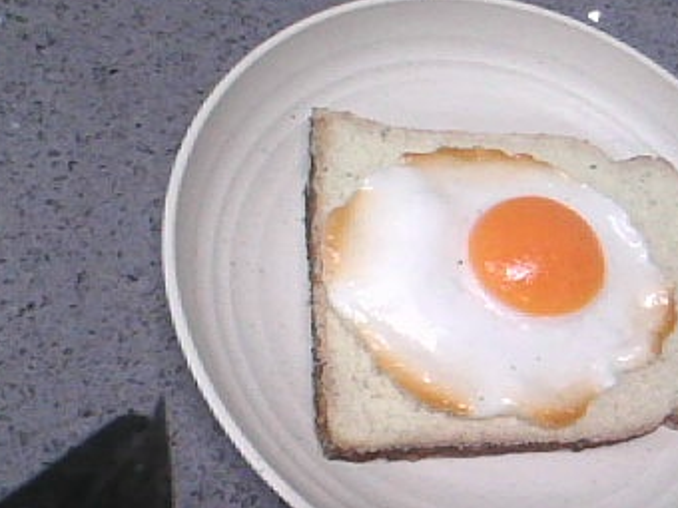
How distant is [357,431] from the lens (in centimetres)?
25.6

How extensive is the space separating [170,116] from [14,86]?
1.77 inches

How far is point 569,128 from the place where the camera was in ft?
1.096

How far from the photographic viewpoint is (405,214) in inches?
10.99

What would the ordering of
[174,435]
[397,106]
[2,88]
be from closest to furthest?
1. [174,435]
2. [2,88]
3. [397,106]

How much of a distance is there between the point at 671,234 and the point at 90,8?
0.655 feet

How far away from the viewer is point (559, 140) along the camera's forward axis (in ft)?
1.030

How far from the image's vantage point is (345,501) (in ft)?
0.835

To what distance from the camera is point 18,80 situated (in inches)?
12.16

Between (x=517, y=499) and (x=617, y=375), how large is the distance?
0.045 m

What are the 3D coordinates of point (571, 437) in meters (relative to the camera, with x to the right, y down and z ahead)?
(0.064, 0.051, 0.266)

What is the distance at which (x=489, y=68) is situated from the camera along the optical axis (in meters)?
0.335

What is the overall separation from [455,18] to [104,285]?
0.144 metres

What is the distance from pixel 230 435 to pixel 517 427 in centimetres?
7.8

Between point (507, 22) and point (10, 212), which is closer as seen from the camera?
point (10, 212)

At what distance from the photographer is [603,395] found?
0.271 metres

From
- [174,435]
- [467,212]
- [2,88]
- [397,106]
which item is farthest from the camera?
[397,106]

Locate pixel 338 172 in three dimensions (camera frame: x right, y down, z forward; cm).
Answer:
(0.0, -2.4, 28.7)

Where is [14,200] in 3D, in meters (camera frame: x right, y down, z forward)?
(-0.090, -0.015, 0.289)

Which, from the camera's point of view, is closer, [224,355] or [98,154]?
[224,355]

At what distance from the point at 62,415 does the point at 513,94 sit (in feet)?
0.587

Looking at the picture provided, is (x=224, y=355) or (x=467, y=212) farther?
(x=467, y=212)

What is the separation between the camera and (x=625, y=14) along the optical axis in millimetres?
376
